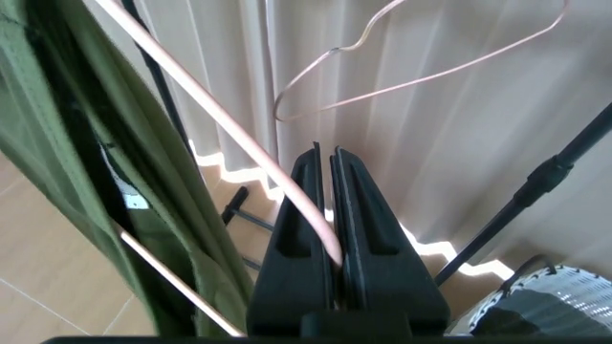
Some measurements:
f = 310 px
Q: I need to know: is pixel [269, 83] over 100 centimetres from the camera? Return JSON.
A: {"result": false}
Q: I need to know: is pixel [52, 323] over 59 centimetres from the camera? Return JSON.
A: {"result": true}
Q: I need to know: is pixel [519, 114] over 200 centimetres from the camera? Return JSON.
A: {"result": false}
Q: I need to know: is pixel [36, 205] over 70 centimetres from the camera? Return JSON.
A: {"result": true}
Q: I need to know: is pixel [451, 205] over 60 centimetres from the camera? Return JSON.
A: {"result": true}
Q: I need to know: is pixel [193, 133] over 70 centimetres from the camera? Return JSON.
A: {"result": true}
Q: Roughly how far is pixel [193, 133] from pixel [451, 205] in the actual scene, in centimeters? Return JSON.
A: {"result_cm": 98.5}
